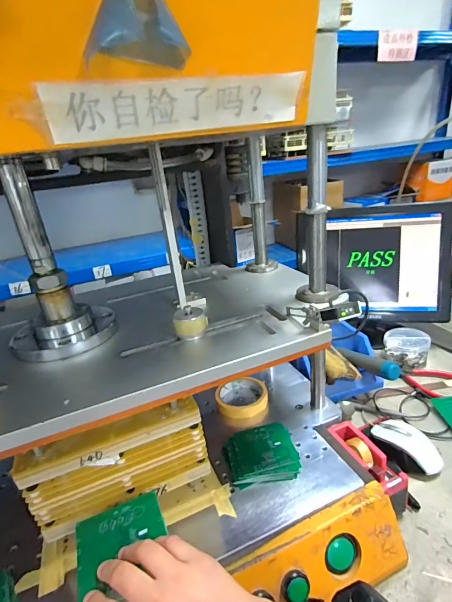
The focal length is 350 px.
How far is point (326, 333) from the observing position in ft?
1.364

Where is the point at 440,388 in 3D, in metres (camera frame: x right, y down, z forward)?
(0.453, 0.186, 0.726)

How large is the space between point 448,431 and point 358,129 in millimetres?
2267

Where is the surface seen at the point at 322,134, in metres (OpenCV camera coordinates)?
(0.117, -0.201, 0.433)

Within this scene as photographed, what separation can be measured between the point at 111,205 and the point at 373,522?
1.620m

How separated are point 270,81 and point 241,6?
0.054 m

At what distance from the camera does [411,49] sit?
172.5 centimetres

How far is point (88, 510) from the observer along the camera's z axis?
0.393m

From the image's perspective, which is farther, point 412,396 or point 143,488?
point 412,396

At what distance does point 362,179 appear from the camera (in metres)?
2.212

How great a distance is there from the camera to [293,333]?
423 millimetres

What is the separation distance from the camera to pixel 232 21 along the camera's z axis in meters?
0.286

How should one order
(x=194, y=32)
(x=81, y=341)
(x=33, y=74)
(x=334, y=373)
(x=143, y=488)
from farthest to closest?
(x=334, y=373)
(x=81, y=341)
(x=143, y=488)
(x=194, y=32)
(x=33, y=74)

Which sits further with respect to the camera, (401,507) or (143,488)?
(401,507)

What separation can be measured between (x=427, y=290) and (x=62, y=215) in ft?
4.714

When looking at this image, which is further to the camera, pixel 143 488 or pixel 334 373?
pixel 334 373

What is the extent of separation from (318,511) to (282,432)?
124 mm

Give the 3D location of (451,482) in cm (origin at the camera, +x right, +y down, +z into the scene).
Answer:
(34.5, 27.9, 51.9)

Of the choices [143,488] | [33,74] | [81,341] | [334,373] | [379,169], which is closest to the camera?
[33,74]

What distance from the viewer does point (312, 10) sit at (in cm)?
29.6

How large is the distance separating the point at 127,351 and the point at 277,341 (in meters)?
0.179

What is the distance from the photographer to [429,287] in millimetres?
824

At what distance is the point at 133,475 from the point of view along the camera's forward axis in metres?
0.407
